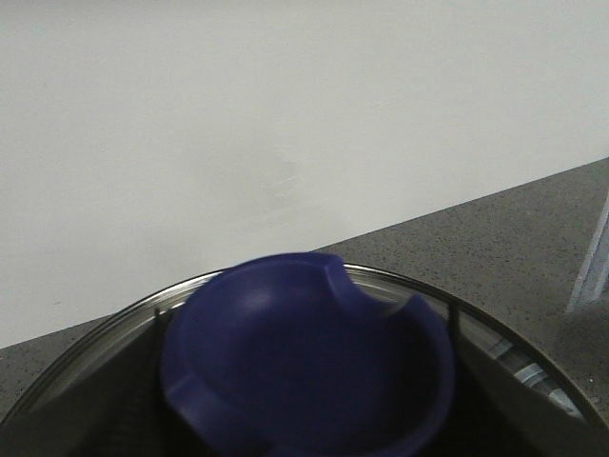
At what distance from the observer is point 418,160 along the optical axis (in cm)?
46.0

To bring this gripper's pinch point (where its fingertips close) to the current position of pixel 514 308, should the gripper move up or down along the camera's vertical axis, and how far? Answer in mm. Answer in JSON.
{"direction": "down", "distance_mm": 47}

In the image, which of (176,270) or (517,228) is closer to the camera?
(176,270)

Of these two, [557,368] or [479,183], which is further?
[479,183]

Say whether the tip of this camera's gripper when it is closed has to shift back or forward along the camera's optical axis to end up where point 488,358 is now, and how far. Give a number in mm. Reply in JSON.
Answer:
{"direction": "back", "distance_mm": 23}

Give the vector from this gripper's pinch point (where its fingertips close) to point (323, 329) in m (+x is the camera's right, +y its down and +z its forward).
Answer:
(0.005, -0.004, -0.003)

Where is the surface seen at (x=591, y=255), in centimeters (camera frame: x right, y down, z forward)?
(26.3, 4.2, 43.6)

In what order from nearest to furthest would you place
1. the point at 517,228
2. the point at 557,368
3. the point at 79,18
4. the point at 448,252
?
the point at 557,368, the point at 79,18, the point at 448,252, the point at 517,228

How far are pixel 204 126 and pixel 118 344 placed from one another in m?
0.28

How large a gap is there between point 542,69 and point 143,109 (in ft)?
1.26

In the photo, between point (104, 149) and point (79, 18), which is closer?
point (79, 18)

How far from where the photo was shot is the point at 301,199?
419 mm

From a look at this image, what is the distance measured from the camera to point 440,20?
401mm

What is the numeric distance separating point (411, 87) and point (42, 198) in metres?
0.31

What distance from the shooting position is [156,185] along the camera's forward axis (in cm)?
35.3

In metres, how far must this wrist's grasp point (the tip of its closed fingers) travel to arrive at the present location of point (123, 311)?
0.09

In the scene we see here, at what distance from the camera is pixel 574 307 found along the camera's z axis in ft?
1.25

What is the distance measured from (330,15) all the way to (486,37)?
0.530 ft

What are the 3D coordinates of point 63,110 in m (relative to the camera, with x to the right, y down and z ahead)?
(-0.155, -0.063, 0.303)

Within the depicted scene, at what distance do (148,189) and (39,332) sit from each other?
0.455 feet

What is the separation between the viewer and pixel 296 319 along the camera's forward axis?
0.12 m

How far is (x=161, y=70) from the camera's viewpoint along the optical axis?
1.049 feet

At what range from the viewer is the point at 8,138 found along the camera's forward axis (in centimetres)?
29.6

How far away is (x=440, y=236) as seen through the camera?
18.10 inches

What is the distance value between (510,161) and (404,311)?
461mm

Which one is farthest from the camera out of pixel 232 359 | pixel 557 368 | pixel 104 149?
pixel 104 149

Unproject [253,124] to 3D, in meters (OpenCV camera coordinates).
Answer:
(-0.040, -0.067, 0.367)
